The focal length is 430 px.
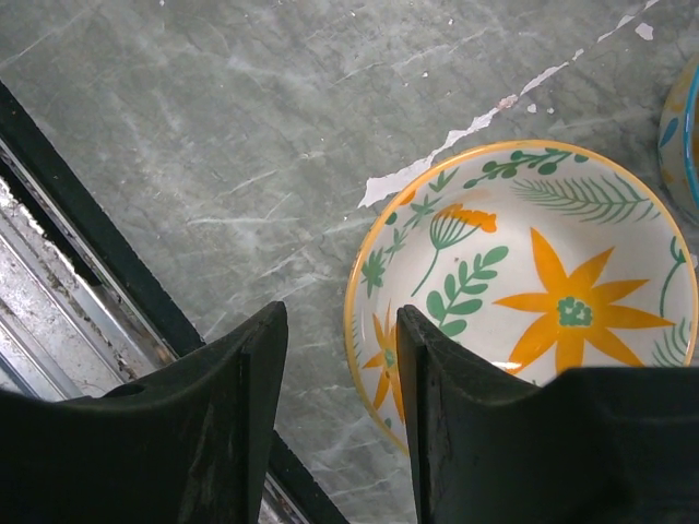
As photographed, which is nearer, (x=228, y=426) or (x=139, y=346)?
(x=228, y=426)

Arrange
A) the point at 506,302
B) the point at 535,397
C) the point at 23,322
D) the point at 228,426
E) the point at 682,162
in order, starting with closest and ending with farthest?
the point at 535,397 < the point at 228,426 < the point at 682,162 < the point at 506,302 < the point at 23,322

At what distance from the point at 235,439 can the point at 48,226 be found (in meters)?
0.18

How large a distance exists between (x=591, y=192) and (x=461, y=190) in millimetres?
45

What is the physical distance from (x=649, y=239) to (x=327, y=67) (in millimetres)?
148

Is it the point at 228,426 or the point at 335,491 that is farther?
the point at 335,491

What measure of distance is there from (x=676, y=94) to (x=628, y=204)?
0.06m

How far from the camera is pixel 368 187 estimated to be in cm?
20.4

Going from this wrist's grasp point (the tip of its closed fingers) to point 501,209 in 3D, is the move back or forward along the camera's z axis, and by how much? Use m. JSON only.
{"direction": "forward", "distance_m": 0.027}

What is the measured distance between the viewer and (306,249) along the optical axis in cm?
20.8

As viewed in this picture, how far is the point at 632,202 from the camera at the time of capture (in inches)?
5.67

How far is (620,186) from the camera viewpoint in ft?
0.47

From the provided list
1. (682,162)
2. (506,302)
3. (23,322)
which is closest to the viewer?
(682,162)

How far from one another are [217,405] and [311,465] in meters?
0.17

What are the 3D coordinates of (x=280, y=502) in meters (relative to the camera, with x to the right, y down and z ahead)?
(-0.043, 0.135, 0.235)

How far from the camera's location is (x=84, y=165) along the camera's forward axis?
0.20 m

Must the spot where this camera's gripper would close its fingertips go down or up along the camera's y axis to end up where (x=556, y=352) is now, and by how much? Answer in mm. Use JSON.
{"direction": "down", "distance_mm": 24}

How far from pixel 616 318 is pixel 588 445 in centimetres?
15.9

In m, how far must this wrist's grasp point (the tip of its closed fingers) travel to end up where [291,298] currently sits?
0.07

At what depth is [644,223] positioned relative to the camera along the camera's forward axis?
147mm

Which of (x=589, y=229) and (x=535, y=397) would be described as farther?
(x=589, y=229)

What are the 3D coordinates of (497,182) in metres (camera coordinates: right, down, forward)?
(0.050, -0.027, 0.155)

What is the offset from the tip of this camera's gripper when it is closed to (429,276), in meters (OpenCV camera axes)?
(0.035, -0.009, 0.038)

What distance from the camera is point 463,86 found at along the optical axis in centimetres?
19.7

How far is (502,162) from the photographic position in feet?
0.47

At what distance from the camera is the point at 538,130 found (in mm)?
200

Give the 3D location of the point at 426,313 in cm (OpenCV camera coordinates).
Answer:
(3.0, 2.4, 19.0)
